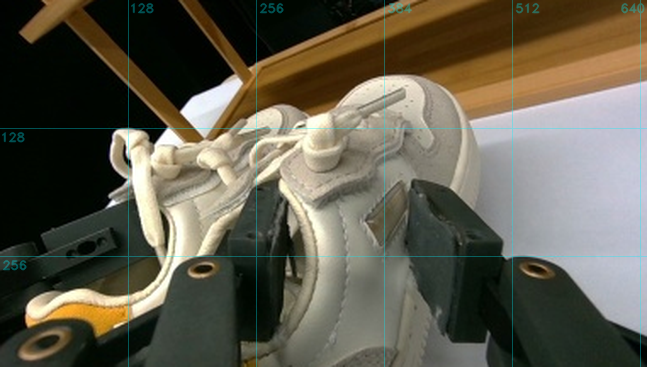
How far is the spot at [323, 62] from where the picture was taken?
About 420 millimetres
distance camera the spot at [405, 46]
About 345 millimetres
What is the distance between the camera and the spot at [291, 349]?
About 82 millimetres
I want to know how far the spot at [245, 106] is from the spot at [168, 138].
About 158 millimetres
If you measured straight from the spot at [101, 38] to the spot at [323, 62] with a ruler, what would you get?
About 222 millimetres
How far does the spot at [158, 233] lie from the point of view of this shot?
About 118 millimetres
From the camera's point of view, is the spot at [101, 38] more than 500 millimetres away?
No
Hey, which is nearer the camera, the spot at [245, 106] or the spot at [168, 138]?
The spot at [245, 106]
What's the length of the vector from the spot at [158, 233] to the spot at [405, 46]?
About 298 millimetres
